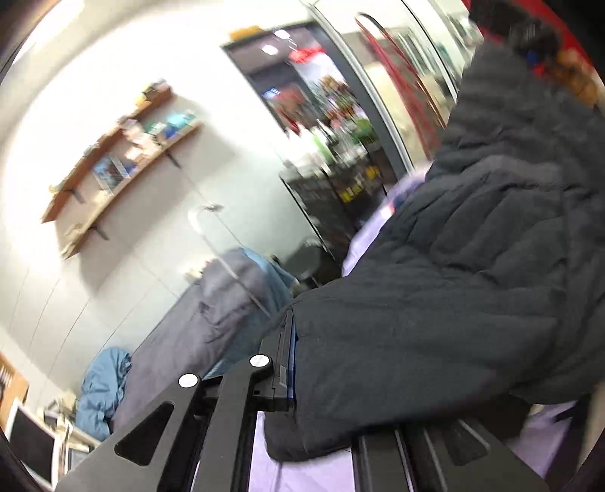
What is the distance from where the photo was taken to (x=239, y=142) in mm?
1408

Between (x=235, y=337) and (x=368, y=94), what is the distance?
2.103 m

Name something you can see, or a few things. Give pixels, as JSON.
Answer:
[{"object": "lilac sheet", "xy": [264, 454]}, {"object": "black quilted puffer jacket", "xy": [435, 302]}]

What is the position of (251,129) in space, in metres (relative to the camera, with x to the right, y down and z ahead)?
(-0.350, -0.865, 1.413)

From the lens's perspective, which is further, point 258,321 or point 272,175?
point 272,175

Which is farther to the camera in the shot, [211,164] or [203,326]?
[211,164]

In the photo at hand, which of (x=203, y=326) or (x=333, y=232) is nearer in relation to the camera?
(x=203, y=326)

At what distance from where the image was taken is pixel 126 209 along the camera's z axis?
1198mm

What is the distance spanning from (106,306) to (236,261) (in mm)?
1173

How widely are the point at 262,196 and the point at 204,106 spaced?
781 mm

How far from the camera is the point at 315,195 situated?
1.312 m

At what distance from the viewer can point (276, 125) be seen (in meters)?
1.478

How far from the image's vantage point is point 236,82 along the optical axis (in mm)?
1259

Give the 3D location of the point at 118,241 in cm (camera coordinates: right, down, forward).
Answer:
(-124.5, -9.2, 122.1)

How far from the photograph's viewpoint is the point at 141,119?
1051mm

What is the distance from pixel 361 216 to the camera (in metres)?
1.260

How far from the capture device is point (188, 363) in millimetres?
873

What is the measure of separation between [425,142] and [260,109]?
5.775ft
